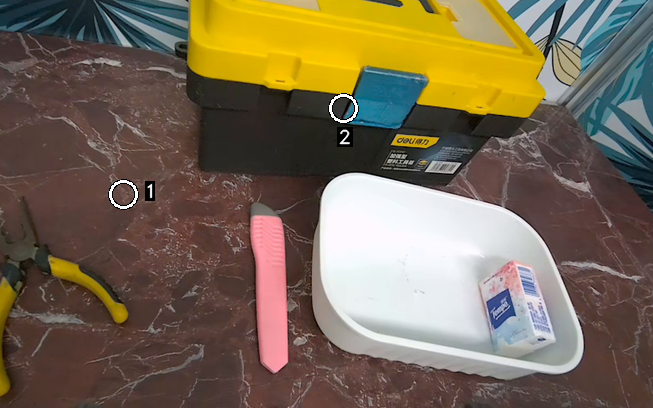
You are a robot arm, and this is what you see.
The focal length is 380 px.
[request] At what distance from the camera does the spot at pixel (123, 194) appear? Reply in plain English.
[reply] It's about 14.1 inches away.
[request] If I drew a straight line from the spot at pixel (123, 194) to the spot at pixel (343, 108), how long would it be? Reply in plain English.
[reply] Around 9.2 inches.
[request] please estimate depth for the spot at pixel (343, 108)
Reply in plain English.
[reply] About 14.1 inches from the camera.
